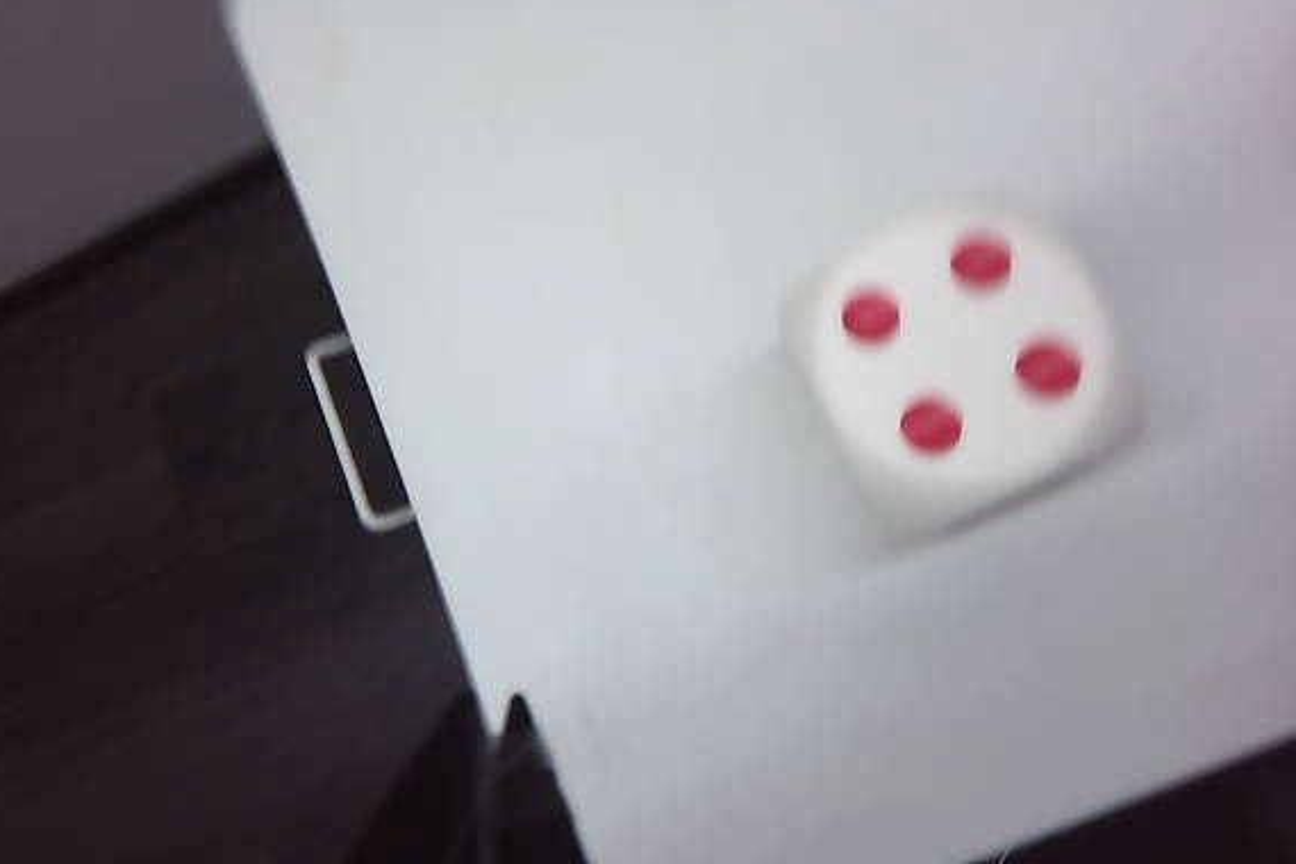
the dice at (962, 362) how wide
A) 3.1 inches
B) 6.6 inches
A)
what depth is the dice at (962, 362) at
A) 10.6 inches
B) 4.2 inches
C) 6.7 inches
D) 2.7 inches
A)
